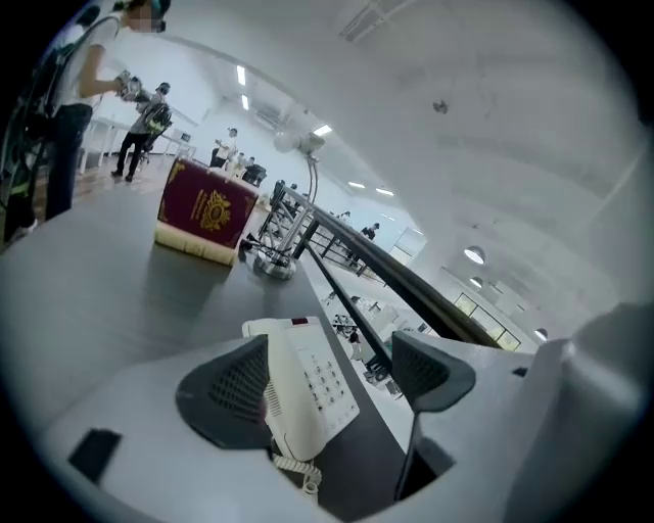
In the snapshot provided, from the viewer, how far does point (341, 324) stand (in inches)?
193.11

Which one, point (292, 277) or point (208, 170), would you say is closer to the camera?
point (208, 170)

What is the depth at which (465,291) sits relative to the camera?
492.1 centimetres

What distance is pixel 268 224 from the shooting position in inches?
83.76

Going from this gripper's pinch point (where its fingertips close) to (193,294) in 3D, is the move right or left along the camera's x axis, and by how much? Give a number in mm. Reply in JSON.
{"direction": "left", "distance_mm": 271}

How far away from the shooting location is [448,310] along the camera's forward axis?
298mm

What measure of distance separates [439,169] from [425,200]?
0.81m

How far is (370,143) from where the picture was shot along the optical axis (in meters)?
2.17

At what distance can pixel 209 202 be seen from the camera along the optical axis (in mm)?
302

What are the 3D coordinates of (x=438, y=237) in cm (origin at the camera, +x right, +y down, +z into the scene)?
(359.4, -72.6, 433.8)

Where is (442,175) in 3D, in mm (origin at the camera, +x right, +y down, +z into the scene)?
(2659, -1958, 2808)

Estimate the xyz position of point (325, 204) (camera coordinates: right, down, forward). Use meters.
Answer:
(-0.090, -2.406, 6.501)

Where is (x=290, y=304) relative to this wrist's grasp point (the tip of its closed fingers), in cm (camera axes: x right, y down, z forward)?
(-11.3, 7.6, 31.7)

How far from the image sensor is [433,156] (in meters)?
2.49

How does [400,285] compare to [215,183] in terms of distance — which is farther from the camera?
[400,285]

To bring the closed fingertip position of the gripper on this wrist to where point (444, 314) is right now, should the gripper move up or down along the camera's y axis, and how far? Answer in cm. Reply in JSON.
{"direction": "down", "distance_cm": 7.4}

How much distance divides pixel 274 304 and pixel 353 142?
2687mm

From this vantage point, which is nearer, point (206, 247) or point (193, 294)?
point (193, 294)

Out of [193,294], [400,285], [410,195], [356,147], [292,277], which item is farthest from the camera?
[410,195]

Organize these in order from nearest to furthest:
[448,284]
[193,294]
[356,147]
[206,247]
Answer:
[193,294] < [206,247] < [356,147] < [448,284]

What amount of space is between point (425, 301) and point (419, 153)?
11.167 feet

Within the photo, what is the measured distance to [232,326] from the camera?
254 mm

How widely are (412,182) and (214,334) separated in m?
3.73

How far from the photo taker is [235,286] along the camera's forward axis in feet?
1.13

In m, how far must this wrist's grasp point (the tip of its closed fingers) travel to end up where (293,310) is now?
0.34

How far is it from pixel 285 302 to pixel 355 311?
0.25m

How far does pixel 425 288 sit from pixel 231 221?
525 millimetres
